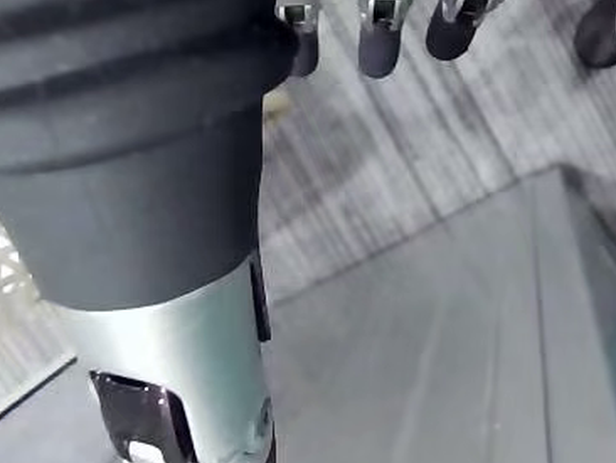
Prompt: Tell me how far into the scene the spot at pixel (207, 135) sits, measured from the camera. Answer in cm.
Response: ~6.1 cm.

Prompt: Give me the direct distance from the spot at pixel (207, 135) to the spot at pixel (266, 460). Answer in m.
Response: ~0.058 m.

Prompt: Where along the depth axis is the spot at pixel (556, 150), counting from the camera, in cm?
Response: ~59.3 cm.

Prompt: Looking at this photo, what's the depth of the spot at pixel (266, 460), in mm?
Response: ~90 mm.

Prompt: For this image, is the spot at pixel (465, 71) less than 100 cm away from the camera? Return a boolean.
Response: True

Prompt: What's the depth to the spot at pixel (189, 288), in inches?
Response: ~2.6 in.

